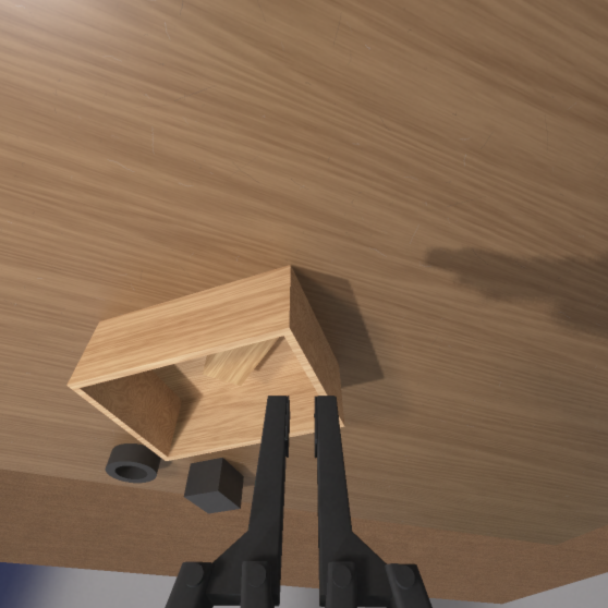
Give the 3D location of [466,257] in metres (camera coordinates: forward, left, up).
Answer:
(0.249, -0.103, 0.029)

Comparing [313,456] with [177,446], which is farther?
[313,456]

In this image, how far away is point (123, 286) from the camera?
0.858 feet

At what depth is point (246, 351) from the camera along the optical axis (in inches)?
10.80

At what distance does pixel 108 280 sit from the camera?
0.848ft

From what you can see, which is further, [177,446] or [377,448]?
[377,448]

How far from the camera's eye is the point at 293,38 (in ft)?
0.56

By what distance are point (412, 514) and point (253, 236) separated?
48.9cm

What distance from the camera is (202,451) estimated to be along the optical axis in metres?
0.30

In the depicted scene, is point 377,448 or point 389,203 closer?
point 389,203

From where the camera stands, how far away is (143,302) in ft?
0.89

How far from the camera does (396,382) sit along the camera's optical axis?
1.110ft

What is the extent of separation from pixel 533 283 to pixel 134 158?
0.837ft

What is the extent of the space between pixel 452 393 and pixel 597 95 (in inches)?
9.53

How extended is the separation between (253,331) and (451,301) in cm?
14.3

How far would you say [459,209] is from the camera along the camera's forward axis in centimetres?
22.6

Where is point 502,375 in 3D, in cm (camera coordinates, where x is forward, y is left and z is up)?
(33.3, -16.7, -6.0)

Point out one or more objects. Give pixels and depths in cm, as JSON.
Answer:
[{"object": "bin", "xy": [195, 400], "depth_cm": 34.1}, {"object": "block", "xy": [236, 362], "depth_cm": 28.2}]
